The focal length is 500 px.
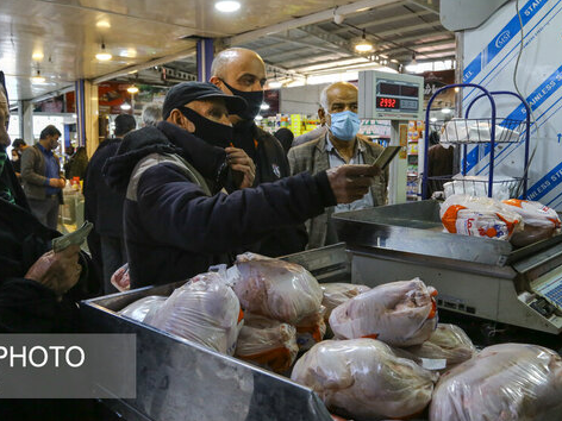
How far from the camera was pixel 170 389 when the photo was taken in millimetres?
1085

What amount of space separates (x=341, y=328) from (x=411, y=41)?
11.5 metres

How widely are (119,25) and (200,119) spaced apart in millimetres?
6757

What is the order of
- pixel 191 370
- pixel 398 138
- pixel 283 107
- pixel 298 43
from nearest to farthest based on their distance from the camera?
1. pixel 191 370
2. pixel 398 138
3. pixel 298 43
4. pixel 283 107

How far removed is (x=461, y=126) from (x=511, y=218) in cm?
125

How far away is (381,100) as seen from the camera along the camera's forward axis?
355cm

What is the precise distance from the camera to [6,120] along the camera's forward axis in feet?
4.95

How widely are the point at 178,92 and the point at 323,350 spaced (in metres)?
1.11

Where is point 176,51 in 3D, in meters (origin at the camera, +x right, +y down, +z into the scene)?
(-2.03, -3.08, 9.70)

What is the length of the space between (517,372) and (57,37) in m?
9.06

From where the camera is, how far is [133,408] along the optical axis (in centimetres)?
120

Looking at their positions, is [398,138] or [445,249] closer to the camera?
[445,249]

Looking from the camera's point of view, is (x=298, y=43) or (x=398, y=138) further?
(x=298, y=43)

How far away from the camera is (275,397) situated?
872 mm

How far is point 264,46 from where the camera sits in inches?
488

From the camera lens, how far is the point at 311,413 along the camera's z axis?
82cm

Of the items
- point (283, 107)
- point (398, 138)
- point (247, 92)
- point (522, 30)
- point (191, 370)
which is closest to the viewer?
point (191, 370)

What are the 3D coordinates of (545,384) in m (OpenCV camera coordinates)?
(0.54, 0.35, 1.05)

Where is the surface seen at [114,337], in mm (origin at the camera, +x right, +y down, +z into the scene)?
(-415, 317, 1225)

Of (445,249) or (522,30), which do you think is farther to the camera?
(522,30)

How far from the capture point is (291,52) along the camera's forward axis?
1333cm

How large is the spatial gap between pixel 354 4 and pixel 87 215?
175 inches

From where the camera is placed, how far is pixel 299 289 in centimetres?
132
